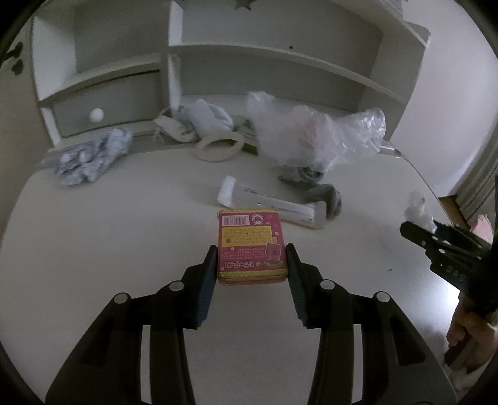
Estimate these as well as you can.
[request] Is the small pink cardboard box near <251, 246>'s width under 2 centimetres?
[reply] No.
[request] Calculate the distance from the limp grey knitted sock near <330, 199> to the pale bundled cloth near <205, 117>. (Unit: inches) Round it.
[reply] 6
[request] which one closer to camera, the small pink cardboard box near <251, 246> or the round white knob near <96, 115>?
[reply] small pink cardboard box
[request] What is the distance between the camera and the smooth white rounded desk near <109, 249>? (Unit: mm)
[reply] 130
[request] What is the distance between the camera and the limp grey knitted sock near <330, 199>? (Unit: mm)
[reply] 172
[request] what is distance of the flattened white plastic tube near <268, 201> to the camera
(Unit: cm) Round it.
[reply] 17
